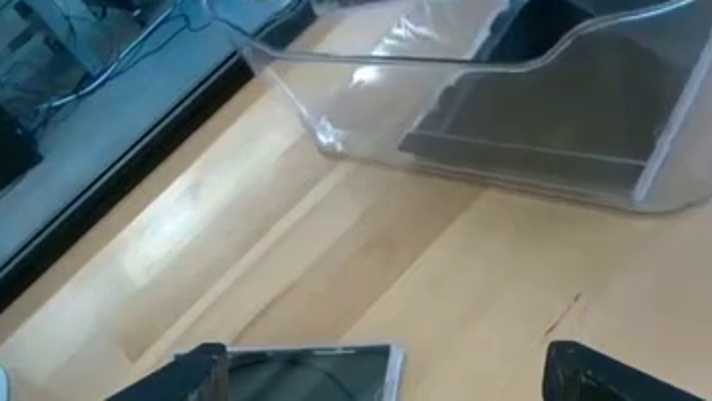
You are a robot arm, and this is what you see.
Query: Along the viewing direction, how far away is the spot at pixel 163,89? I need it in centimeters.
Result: 273.5 centimeters.
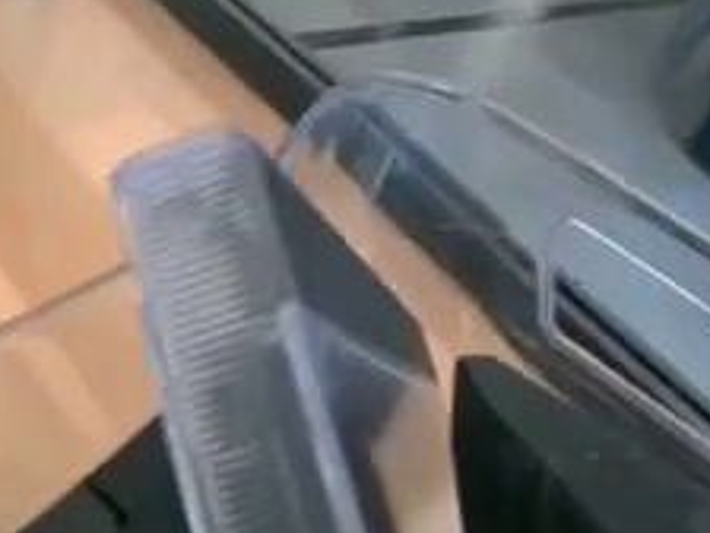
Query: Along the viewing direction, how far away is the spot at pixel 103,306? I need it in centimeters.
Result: 28.6 centimeters.
